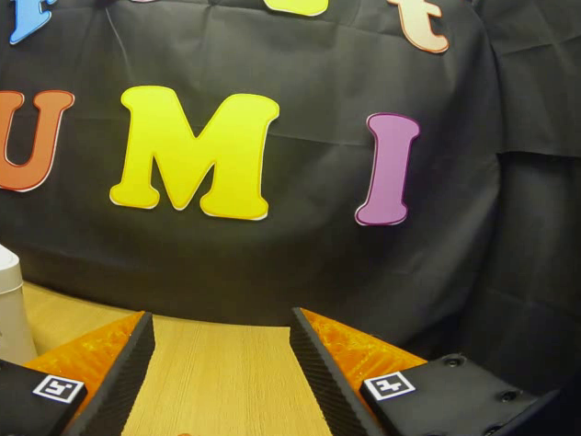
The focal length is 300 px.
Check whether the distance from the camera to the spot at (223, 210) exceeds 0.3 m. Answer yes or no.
Yes.

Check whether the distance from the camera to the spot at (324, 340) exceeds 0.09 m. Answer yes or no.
Yes.

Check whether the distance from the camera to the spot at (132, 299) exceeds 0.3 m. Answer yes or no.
Yes.

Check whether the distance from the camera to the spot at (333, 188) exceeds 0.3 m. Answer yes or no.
Yes.

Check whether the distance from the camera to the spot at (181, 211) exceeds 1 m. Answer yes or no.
No.

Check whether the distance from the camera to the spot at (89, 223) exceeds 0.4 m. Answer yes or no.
Yes.

